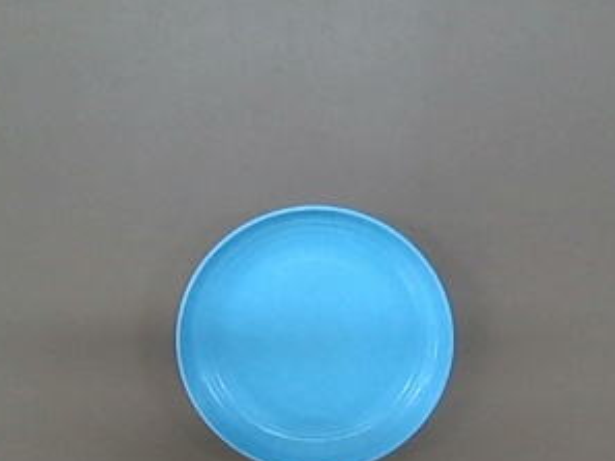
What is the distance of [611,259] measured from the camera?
0.591 metres

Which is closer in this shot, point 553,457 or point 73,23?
point 73,23

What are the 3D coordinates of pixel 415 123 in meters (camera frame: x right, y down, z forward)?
(0.076, -0.075, 0.579)

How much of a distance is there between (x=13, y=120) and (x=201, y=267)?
0.169 m

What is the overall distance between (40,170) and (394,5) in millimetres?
274

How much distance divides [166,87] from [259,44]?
71 millimetres

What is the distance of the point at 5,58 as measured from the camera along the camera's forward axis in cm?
57.0

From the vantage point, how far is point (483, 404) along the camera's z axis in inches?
23.70

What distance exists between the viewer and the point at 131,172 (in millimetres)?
579

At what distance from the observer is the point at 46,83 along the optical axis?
57.2 cm

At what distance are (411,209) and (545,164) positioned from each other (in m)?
0.102

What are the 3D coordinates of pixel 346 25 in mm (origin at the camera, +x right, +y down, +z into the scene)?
(27, -140, 571)

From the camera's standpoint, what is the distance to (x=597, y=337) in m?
0.598

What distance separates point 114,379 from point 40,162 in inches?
6.57

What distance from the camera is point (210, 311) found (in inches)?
22.77

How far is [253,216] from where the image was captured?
1.918ft

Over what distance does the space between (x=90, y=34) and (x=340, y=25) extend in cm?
17.3

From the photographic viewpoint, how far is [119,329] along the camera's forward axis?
1.940 feet

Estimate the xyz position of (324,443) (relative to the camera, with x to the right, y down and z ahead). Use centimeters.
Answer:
(1.2, 16.0, 58.8)
